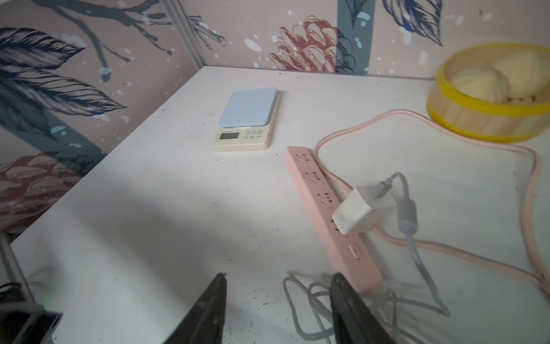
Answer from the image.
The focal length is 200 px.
Question: How much farther into the scene does pixel (308, 69) lie than pixel (163, 223)?
A: 212 millimeters
B: 346 millimeters
Answer: A

Question: I need to know which is nearer the camera, pixel (510, 275) or pixel (211, 203).
A: pixel (510, 275)
B: pixel (211, 203)
Answer: A

Question: depth of pixel (102, 187)
A: 497 millimeters
B: 250 millimeters
Answer: A

Question: What depth does the camera see pixel (475, 103) at?
A: 285 millimeters
B: 142 millimeters
C: 574 millimeters
D: 1155 millimeters
Answer: A

Question: For this image, determine the depth of pixel (230, 216).
A: 627 millimeters
B: 358 millimeters
Answer: B

Question: what is distance between pixel (308, 69) and pixel (102, 187)
A: 305 millimeters
B: 632 millimeters
C: 147 millimeters
Answer: B

